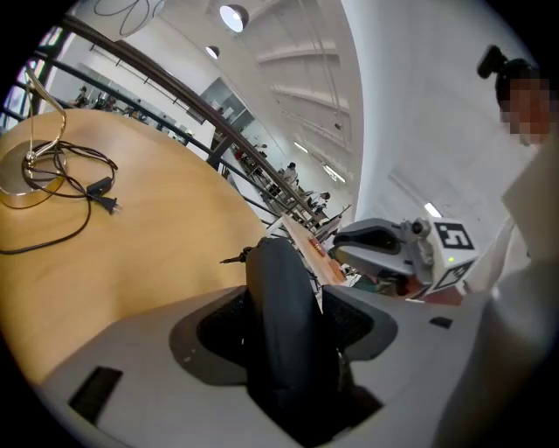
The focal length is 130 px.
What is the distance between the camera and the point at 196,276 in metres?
0.230

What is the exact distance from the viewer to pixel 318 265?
112.4 centimetres

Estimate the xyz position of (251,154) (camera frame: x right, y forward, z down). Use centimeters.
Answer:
(-24.7, 98.0, -55.8)

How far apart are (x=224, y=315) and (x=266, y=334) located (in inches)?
1.03

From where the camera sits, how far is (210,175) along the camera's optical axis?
1.926ft

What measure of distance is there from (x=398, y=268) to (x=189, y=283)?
0.330m

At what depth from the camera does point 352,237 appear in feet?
0.532

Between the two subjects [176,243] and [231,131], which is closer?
[176,243]

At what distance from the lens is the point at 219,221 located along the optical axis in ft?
1.387

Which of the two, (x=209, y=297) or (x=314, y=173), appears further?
(x=314, y=173)

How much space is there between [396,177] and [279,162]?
4695 mm

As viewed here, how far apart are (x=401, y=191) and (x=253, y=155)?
161.05 inches

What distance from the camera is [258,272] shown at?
0.092 m

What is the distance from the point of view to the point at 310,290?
0.276 feet

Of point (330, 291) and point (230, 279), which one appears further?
point (230, 279)

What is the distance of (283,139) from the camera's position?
5.681m

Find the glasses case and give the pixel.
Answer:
(278,314)

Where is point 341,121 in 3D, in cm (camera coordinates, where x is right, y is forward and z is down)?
(163.8, 288.8, -279.6)
